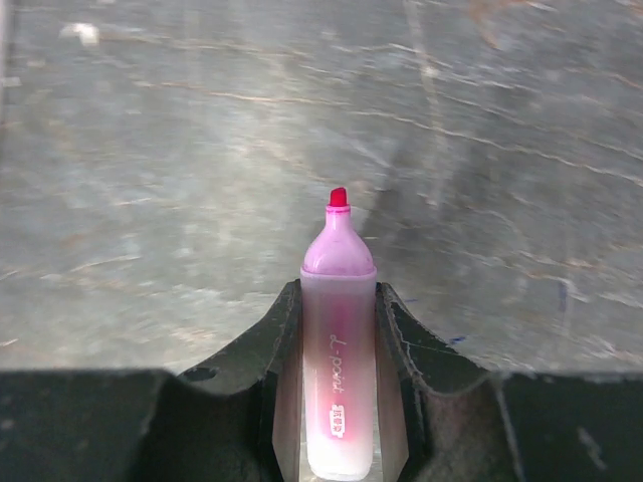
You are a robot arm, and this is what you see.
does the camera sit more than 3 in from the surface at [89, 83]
yes
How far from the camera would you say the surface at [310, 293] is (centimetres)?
13.9 cm
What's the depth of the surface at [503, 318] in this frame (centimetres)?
16.2 cm
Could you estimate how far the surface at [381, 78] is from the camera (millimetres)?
146 mm
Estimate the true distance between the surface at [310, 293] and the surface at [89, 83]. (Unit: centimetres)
12.1 cm
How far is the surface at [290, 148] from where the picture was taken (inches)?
6.4 in
